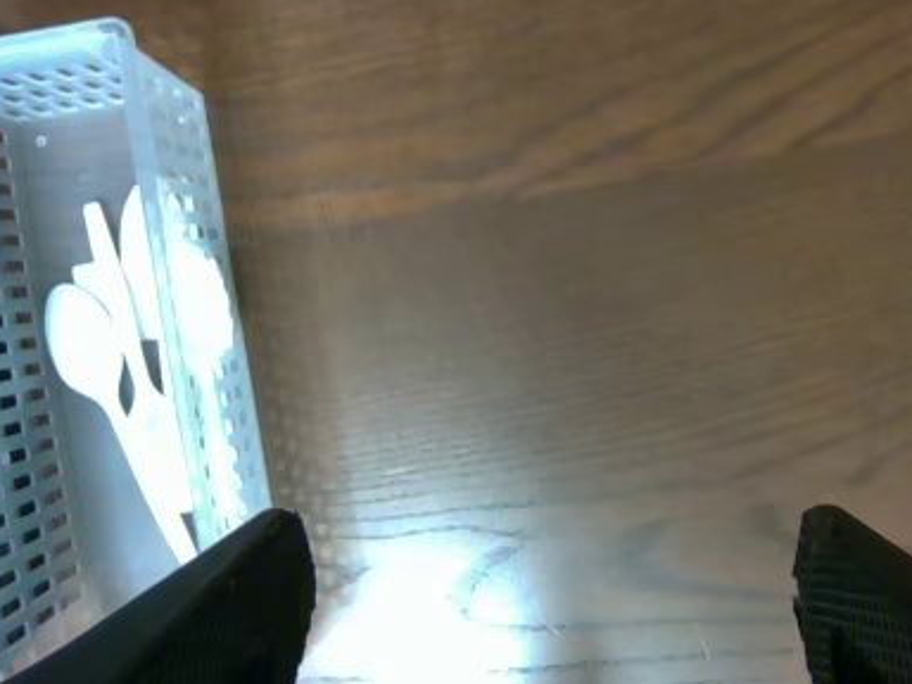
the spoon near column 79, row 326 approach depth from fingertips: 0.28 m.
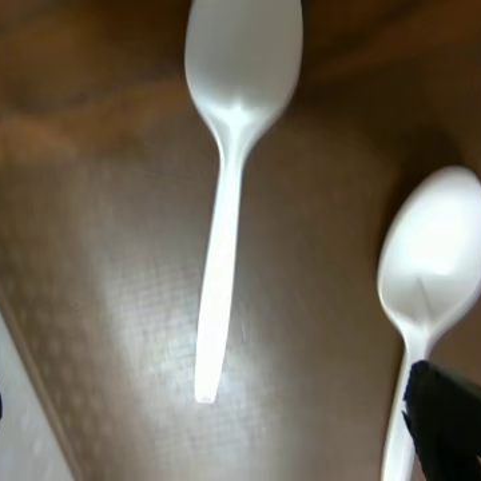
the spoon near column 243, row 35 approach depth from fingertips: 0.08 m.
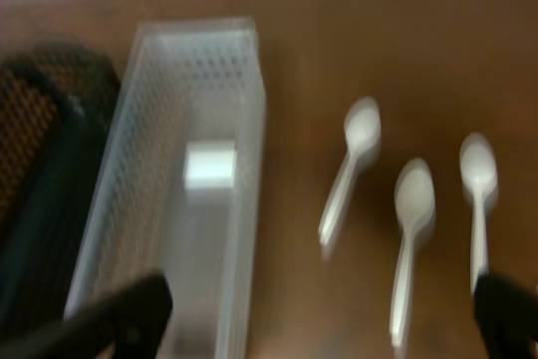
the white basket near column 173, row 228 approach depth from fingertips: 0.21 m.
